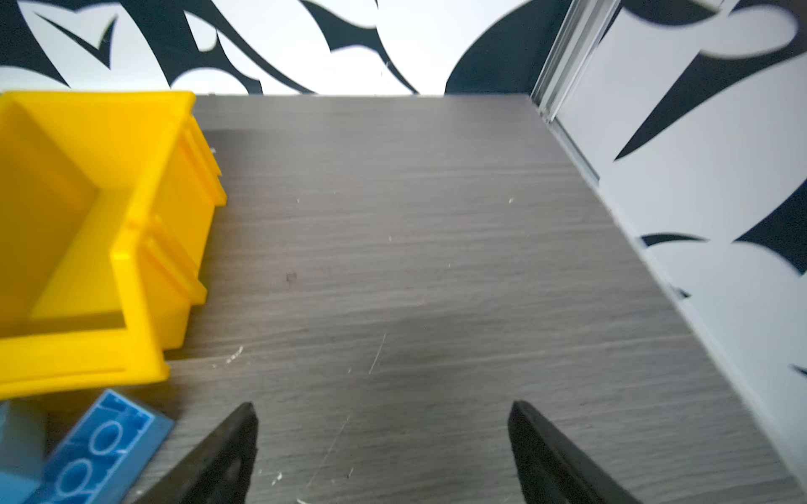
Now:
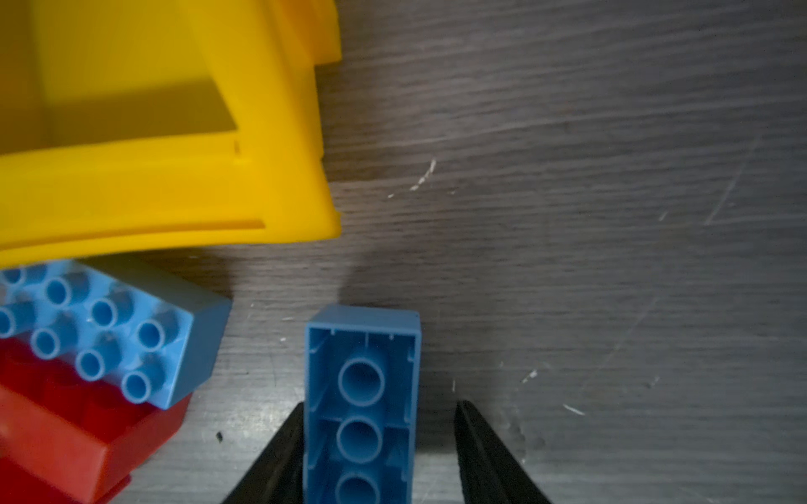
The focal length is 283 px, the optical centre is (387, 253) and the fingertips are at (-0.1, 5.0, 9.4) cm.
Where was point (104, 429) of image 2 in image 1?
out of view
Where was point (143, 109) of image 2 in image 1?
[85, 322]
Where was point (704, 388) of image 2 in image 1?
[378, 474]
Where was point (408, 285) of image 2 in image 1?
[211, 419]
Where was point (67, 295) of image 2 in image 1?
out of view
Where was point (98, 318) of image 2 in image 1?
out of view
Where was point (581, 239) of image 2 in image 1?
[311, 384]
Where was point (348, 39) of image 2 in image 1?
[212, 294]
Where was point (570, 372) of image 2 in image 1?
[302, 472]
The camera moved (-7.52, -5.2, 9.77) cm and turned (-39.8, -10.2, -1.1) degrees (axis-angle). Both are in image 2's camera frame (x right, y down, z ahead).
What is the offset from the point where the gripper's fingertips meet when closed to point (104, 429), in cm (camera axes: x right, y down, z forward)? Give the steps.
Same point in image 1: out of view, so can't triangulate
Depth ≈ 8.4 cm
Right of the camera ≈ -8.5 cm
Down from the camera ≈ 4.9 cm
From the fingertips = (right, down, depth) − fingertips = (-8.5, 4.9, 8.4) − (-0.1, 5.0, 9.4) = (-8.4, -0.1, -1.0) cm
Between the fingers? no
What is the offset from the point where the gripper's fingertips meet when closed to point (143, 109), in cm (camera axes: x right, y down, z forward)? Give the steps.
Same point in image 1: (85, 322)
Lens distortion: small, but non-square pixels can throw off triangulation
Depth ≈ 9.6 cm
Right of the camera ≈ -8.3 cm
Down from the camera ≈ -4.6 cm
From the fingertips = (right, down, depth) − fingertips = (-8.3, -4.6, 9.6) − (-0.1, 5.0, 9.4) = (-8.2, -9.6, 0.2) cm
Between the fingers? no
